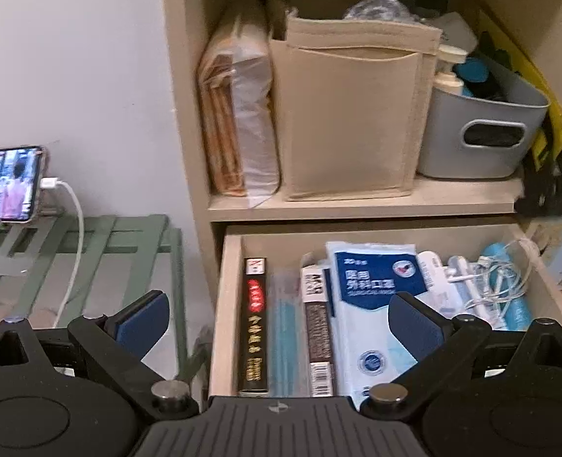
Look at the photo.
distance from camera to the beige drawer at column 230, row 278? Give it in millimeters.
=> 344 mm.
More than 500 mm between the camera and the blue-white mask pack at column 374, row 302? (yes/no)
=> No.
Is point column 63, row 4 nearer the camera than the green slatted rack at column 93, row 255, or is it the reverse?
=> Point column 63, row 4.
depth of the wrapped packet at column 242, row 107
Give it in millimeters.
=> 297 mm.
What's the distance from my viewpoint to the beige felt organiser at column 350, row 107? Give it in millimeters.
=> 291 mm.
